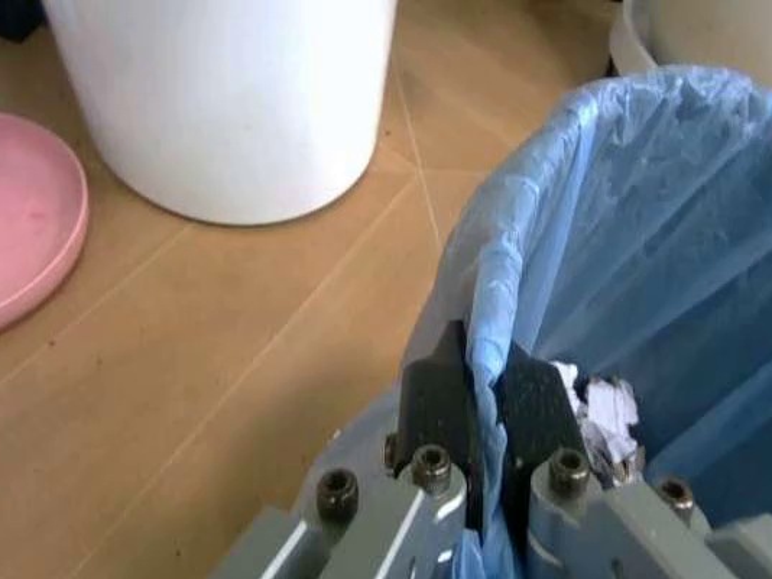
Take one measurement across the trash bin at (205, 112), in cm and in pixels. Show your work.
Real size: about 29.2 cm
Endpoints: (84, 112), (379, 112)
Size in pixels = 379 - 84 = 295 px
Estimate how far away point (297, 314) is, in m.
0.479
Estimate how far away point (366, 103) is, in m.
0.503
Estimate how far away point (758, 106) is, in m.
0.166
